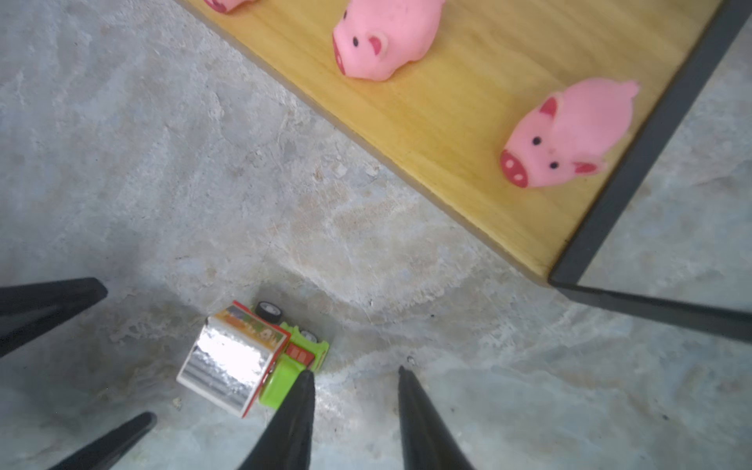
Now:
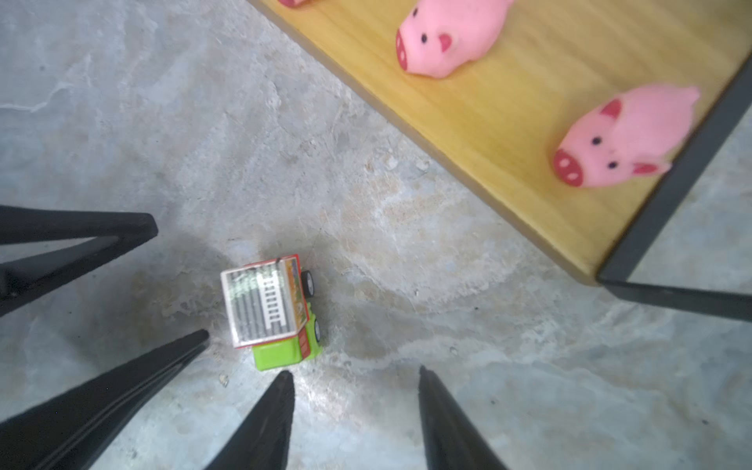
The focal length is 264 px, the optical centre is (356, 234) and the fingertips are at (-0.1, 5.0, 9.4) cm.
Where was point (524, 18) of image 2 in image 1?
[468, 15]
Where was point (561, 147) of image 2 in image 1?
[506, 148]
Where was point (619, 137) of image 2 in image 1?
[557, 137]
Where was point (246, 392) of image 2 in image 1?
[201, 414]
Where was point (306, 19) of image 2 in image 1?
[242, 25]
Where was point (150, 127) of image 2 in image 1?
[89, 146]
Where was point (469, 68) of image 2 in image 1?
[412, 69]
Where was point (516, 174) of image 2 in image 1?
[464, 177]
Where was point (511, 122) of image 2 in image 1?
[458, 123]
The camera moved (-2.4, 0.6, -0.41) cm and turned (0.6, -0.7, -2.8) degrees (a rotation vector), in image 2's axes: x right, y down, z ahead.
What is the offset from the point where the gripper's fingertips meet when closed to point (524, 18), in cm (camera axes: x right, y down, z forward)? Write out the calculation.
Match in image 1: (468, 15)
Lens distortion: small
Corrected for the turn = (468, 15) rotated by (-0.6, 0.7, 2.8) degrees = (481, 24)
Parallax in x = 481 - 524 = -43 px
Pixels from centre = 481 - 356 = 125 px
Depth = (focal length * move right - pixels from centre * move ahead) / parallax = (264 * (-2.4) - 125 * (-0.41)) / (-43) = (-633.6 - (-51.25)) / (-43) = -582.35 / (-43) = 13.5 cm
Right of the camera ≈ 8.6 cm
Down from the camera ≈ -10.4 cm
Offset = (right, down, depth) - fingertips = (8.6, -10.4, 13.5) - (-0.1, 5.0, 9.4) = (8.7, -15.4, 4.1) cm
Would the fingertips close on that exact spot? no
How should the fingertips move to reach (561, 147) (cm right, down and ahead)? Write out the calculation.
Match in image 1: (506, 148)
Lens distortion: small
Corrected for the turn = (506, 148) rotated by (-0.6, 0.7, 2.8) degrees = (514, 158)
Parallax in x = 514 - 561 = -47 px
Pixels from centre = 514 - 356 = 158 px
Depth = (focal length * move right - pixels from centre * move ahead) / parallax = (264 * (-2.4) - 158 * (-0.41)) / (-47) = (-633.6 - (-64.78)) / (-47) = -568.82 / (-47) = 12.1 cm
Right of the camera ≈ 9.5 cm
Down from the camera ≈ -3.8 cm
Offset = (right, down, depth) - fingertips = (9.5, -3.8, 12.1) - (-0.1, 5.0, 9.4) = (9.6, -8.8, 2.7) cm
Would the fingertips close on that exact spot? no
